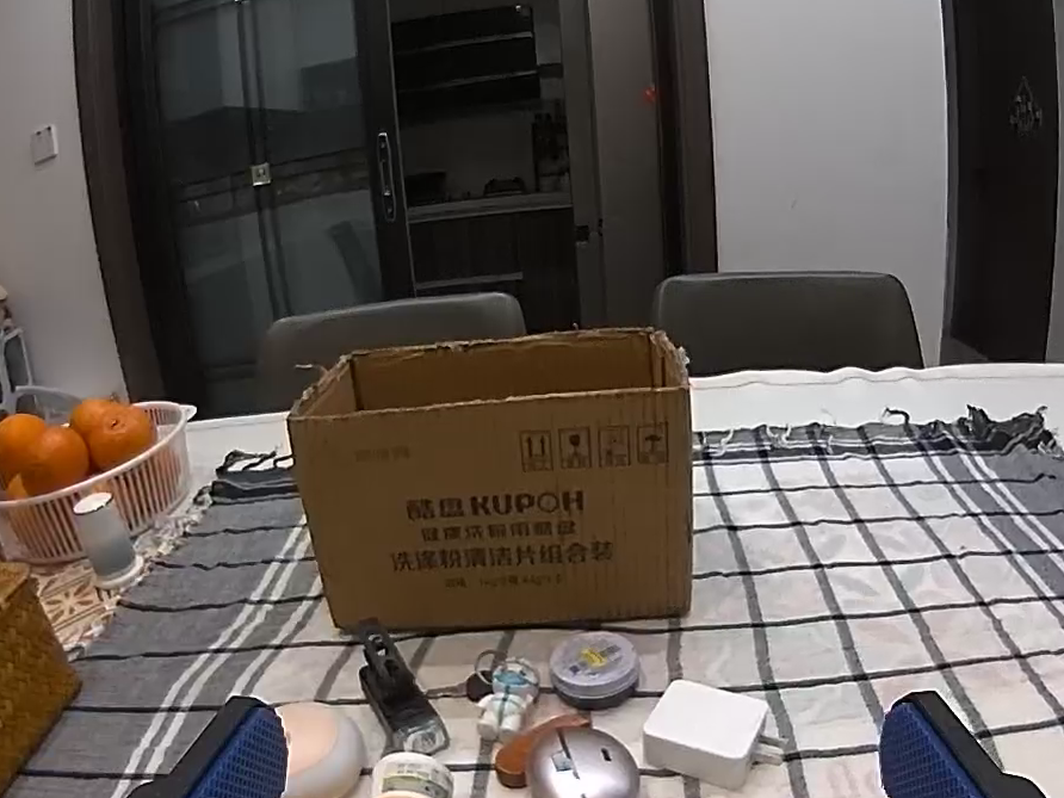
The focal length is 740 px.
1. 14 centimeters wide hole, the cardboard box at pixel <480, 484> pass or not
nope
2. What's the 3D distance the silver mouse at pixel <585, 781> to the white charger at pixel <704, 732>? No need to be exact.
7 centimeters
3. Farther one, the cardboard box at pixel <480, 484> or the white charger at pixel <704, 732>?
the cardboard box
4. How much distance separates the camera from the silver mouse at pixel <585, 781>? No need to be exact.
31 centimeters
